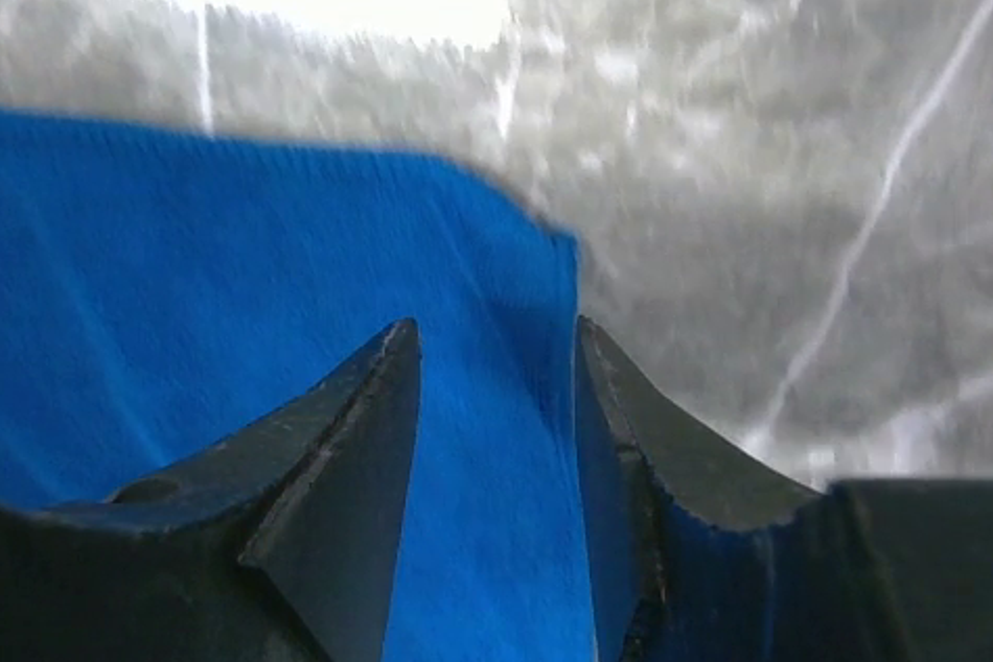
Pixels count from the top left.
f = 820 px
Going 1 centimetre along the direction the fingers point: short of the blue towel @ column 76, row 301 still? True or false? true
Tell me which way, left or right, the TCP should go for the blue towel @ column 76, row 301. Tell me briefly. From the hand's current position, the blue towel @ column 76, row 301 is to the left.
